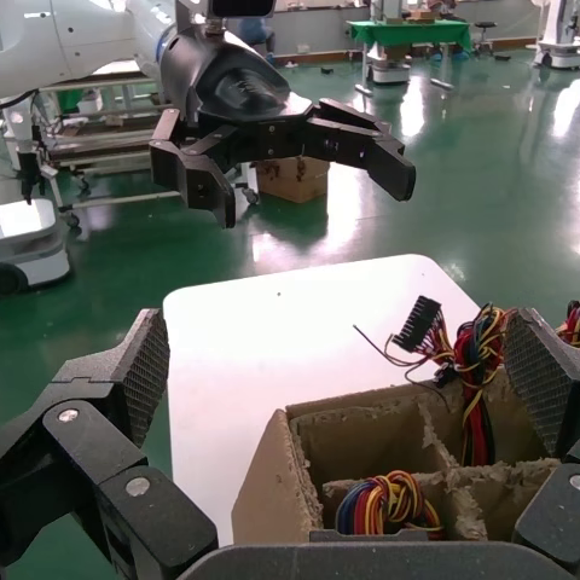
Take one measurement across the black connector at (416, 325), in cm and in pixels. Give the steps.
Real span ≈ 4.9 cm
Opposite edges: (402, 349), (432, 300)
Span in pixels = √((432 - 402)² + (349 - 300)²) = 57 px
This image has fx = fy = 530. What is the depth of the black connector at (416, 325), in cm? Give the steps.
Depth = focal length · real span / span in pixels = 530 · 4.9 / 57 = 45.6 cm
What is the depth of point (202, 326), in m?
0.935
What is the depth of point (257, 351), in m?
0.874
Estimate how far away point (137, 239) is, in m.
2.765
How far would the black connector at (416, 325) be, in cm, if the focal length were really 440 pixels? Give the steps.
Depth = focal length · real span / span in pixels = 440 · 4.9 / 57 = 37.8 cm
